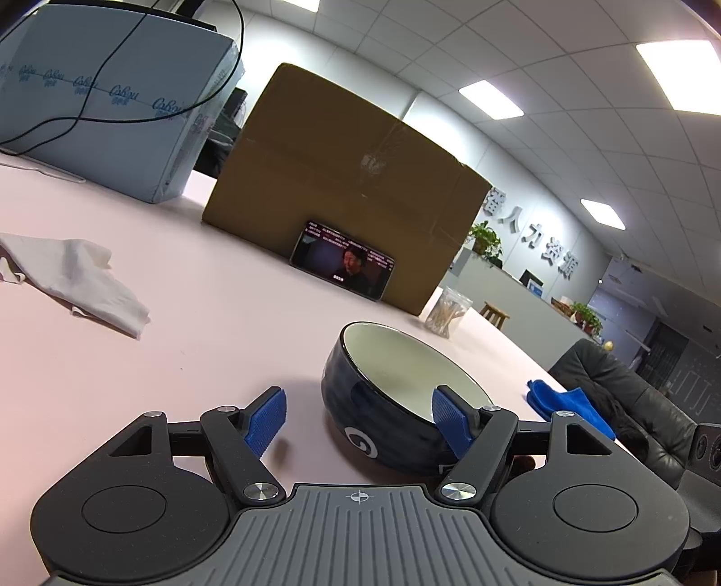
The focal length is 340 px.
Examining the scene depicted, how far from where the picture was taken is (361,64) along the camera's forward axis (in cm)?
339.2

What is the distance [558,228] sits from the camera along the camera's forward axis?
4.783 meters

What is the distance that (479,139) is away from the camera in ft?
13.199

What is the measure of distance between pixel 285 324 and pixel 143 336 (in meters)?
0.147

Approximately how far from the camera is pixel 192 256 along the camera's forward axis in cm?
33.4

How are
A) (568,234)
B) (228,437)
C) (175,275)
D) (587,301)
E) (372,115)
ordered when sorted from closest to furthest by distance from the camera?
(228,437), (175,275), (372,115), (568,234), (587,301)

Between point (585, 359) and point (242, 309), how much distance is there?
2.151 meters

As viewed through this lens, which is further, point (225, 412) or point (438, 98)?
point (438, 98)

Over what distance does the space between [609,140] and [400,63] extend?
246.5 cm

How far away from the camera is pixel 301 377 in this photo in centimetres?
23.8

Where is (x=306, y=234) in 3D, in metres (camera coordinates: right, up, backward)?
(-0.084, 0.119, -0.500)

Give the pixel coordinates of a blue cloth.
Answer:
(568, 406)

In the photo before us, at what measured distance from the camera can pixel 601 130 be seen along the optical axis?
7.138 ft

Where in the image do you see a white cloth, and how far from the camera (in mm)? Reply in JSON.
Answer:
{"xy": [77, 275], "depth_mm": 163}

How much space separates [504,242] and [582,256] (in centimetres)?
185.6

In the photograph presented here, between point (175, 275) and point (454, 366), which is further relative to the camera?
point (175, 275)

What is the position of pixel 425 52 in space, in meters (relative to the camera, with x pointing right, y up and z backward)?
(0.647, 2.654, -2.651)

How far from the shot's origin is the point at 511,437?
0.082 meters

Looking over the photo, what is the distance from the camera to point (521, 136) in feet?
11.181
